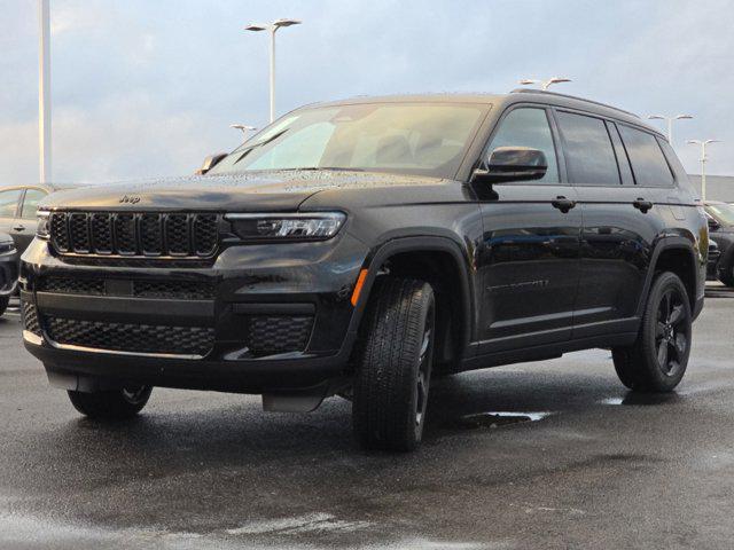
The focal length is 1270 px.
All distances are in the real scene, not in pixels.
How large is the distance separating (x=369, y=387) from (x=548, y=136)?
236 centimetres

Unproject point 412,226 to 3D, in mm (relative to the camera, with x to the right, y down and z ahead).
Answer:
(208, -223, 5828)

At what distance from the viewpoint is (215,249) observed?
540 cm

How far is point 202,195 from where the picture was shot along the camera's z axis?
18.0ft

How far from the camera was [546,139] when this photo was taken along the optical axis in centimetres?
732

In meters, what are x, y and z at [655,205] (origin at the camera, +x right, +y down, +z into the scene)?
(1.86, -0.45, 8.18)

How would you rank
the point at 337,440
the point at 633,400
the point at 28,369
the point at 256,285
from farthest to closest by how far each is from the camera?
1. the point at 28,369
2. the point at 633,400
3. the point at 337,440
4. the point at 256,285

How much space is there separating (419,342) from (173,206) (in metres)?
1.25

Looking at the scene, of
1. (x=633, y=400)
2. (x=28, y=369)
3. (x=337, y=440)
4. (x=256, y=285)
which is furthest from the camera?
(x=28, y=369)

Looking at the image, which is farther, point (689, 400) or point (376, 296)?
point (689, 400)

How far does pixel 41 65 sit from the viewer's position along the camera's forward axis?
29.1m

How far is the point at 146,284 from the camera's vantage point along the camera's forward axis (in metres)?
5.49

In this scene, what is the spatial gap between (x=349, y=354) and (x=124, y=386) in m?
1.22

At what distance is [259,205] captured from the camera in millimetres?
5398

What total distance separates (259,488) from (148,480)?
0.51 m

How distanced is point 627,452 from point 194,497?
7.51ft

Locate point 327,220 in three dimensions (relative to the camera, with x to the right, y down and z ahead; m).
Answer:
(-0.17, -0.23, 5.46)

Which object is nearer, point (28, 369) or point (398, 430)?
point (398, 430)

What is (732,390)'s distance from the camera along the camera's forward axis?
28.3 ft

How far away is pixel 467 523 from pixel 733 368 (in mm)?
5877

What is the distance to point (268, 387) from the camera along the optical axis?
5523 millimetres

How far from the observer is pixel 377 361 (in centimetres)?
566
